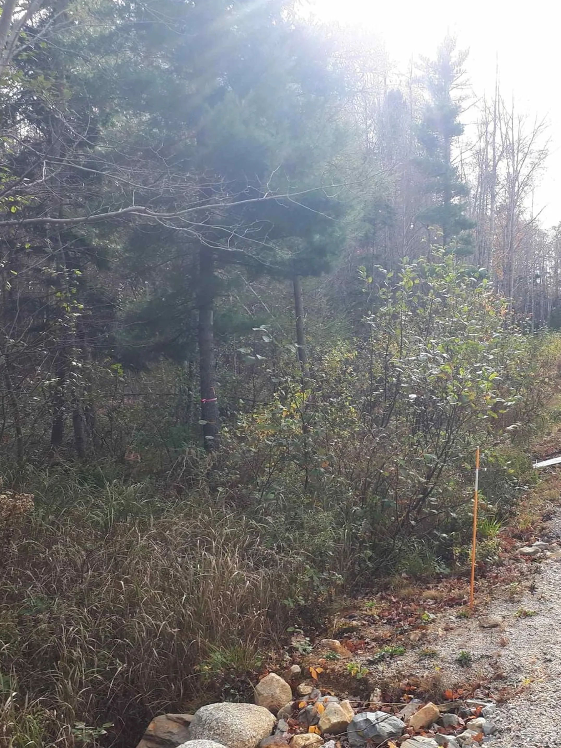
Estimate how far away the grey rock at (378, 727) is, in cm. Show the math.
Opposite edges: (346, 732), (404, 724)
Real size ≈ 32.8 cm
Apparent size = √((404 − 346)² + (732 − 724)²) = 59 px
Focal length ≈ 640 px
Distance = focal length × real size / apparent size = 640 × 32.8 / 59 = 355.8 cm
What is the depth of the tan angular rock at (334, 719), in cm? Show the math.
Opposite edges: (319, 717), (353, 717)
Real size ≈ 19.5 cm
Apparent size = 353 − 319 = 34 px
Distance = focal length × real size / apparent size = 640 × 19.5 / 34 = 367.1 cm
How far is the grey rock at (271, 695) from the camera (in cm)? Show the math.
Opposite edges: (260, 679), (290, 702)
Real size ≈ 23.0 cm
Apparent size = √((290 − 260)² + (702 − 679)²) = 38 px
Distance = focal length × real size / apparent size = 640 × 23.0 / 38 = 387.4 cm
